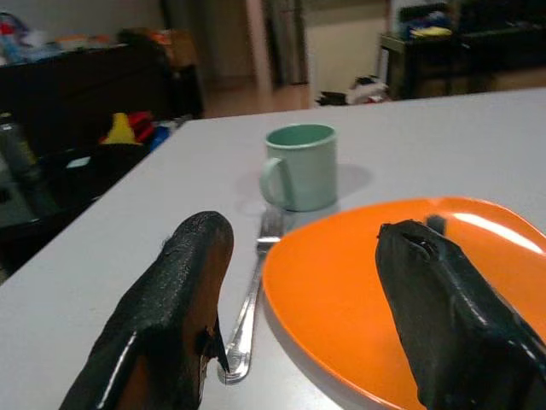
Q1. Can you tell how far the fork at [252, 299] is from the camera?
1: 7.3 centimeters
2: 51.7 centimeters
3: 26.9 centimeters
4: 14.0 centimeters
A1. 3

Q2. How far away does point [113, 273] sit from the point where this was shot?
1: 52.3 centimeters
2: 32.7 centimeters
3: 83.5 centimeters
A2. 2

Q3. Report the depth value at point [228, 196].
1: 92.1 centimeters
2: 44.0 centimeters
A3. 2

